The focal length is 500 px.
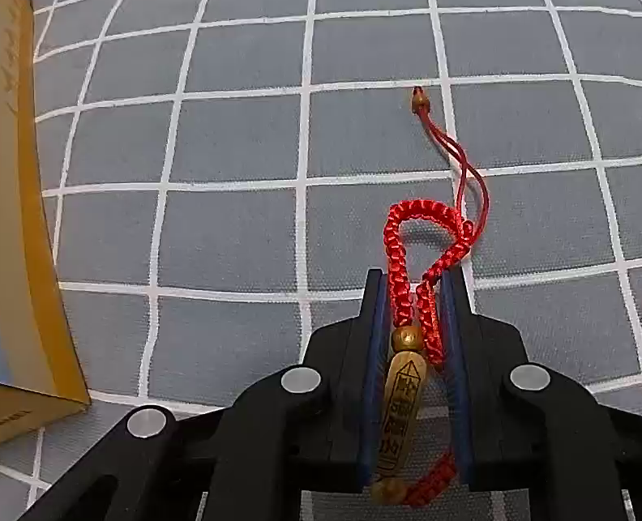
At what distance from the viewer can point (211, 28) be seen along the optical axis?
19.0 cm

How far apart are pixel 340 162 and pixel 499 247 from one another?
0.190 feet

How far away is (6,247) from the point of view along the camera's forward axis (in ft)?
0.460

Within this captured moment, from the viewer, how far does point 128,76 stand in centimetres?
18.8

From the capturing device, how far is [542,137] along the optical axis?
6.02 inches

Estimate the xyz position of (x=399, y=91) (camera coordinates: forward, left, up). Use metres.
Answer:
(0.166, -0.027, 0.059)

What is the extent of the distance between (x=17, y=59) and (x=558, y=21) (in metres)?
0.247

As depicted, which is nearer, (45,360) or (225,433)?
(225,433)

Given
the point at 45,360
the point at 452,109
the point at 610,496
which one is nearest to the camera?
the point at 610,496

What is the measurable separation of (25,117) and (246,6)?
11.2cm

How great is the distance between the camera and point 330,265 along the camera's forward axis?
15.0 centimetres

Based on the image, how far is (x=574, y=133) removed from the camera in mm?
152

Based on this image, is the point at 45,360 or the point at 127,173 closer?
the point at 45,360

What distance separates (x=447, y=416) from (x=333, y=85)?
0.385 feet

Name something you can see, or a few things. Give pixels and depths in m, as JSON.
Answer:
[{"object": "white grid", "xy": [335, 2], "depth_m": 0.186}, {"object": "gold charm", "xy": [408, 366], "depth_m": 0.104}]

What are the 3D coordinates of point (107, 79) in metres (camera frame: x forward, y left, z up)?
(0.191, 0.095, 0.072)

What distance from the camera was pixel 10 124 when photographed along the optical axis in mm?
170

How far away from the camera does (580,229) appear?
0.462 ft
